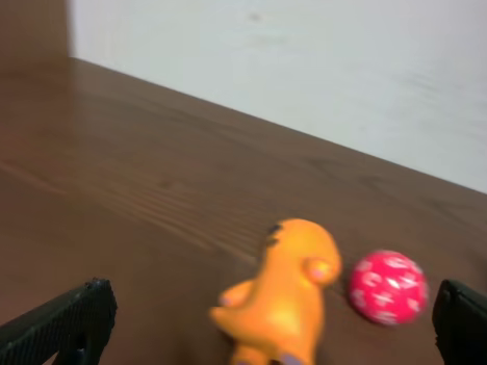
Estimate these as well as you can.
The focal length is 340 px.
1. With the camera turned upside down around its lens axis, which side of the orange toy would the red lettered ball be on, right or left?
Left.
2. To set a cup at the far right of the pair in the image, next to which object should it go, the red lettered ball or the orange toy?
The red lettered ball.
